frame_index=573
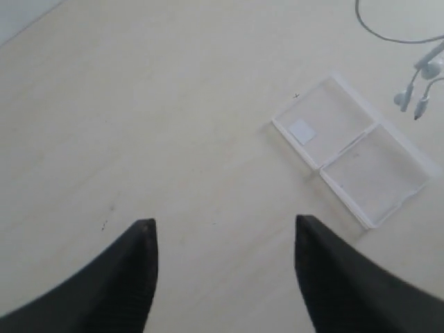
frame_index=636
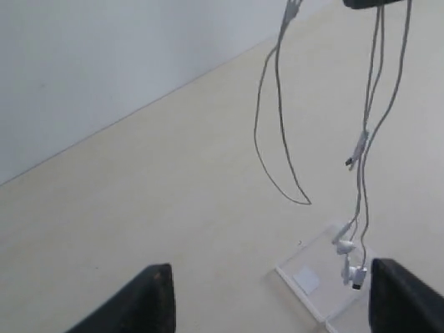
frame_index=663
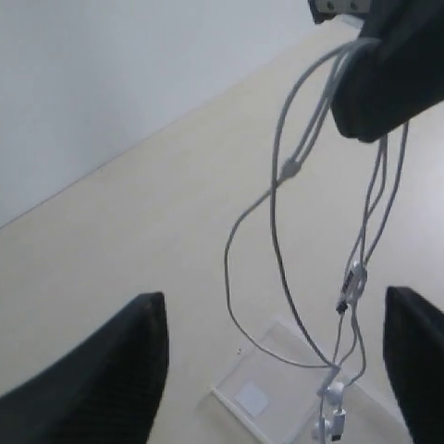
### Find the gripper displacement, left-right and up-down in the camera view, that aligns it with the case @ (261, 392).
left by 9 millimetres, down by 285 millimetres

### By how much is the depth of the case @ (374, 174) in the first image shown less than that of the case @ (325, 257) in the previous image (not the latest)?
108 millimetres

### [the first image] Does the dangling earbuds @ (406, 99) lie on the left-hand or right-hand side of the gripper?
right

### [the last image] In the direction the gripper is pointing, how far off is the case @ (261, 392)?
280 millimetres

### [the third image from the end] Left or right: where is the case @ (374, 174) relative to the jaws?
right

